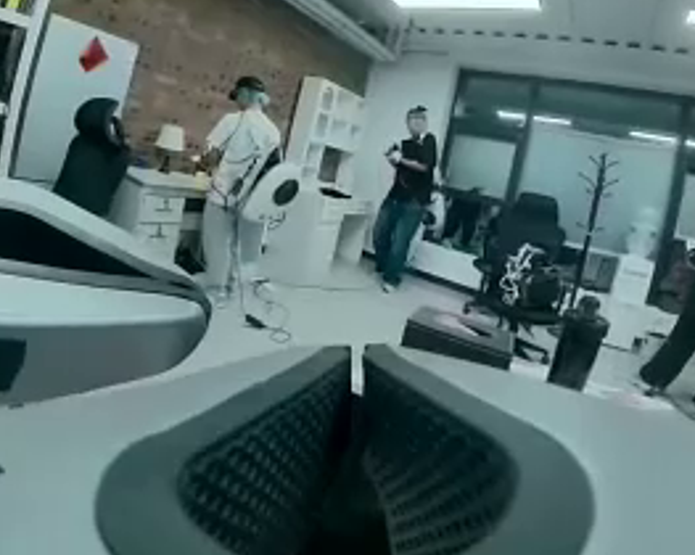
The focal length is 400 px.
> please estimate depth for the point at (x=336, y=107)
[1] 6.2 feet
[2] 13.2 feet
[2] 13.2 feet
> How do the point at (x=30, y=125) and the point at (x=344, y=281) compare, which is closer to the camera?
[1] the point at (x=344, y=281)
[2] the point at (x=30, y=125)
[2] the point at (x=30, y=125)
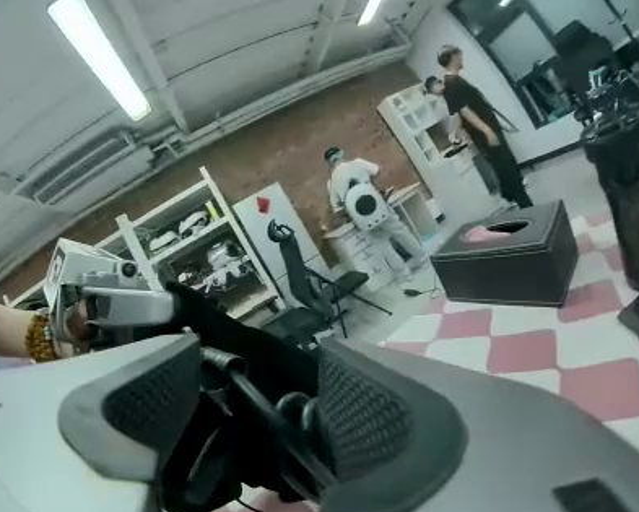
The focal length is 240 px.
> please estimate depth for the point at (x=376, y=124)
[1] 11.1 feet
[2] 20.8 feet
[1] 11.1 feet
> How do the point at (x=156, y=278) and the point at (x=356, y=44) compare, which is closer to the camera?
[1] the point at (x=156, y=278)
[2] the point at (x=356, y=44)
[1] the point at (x=156, y=278)
